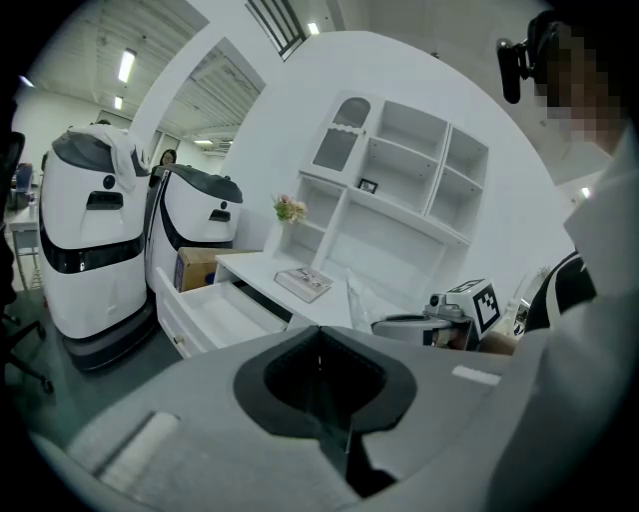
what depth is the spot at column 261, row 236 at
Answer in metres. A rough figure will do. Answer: 1.24 m
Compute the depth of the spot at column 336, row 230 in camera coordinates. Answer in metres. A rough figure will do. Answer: 0.93 m
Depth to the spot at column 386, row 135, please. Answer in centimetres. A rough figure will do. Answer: 88 cm
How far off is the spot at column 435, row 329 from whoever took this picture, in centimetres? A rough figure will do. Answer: 15 cm
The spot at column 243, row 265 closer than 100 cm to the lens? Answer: yes
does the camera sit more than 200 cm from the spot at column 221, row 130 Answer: yes
